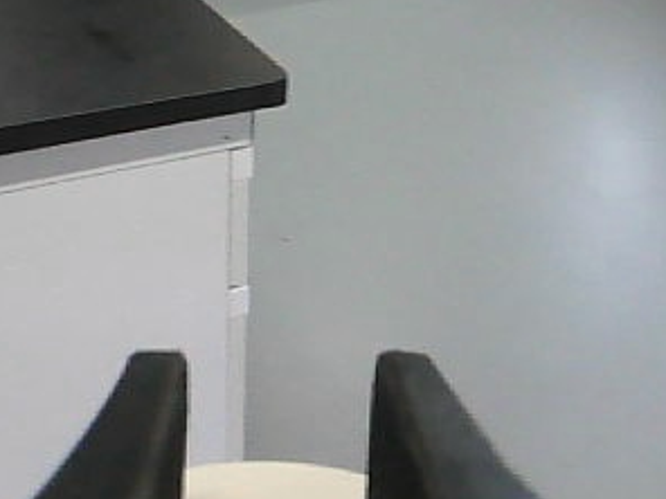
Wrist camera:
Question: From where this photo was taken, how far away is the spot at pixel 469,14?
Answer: 3.28m

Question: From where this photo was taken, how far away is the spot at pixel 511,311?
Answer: 1.99m

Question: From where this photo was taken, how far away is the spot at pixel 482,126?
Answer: 2.63m

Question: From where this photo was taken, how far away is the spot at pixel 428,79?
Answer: 2.85m

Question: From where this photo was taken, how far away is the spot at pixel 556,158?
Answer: 2.50m

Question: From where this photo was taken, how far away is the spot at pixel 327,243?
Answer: 2.16m

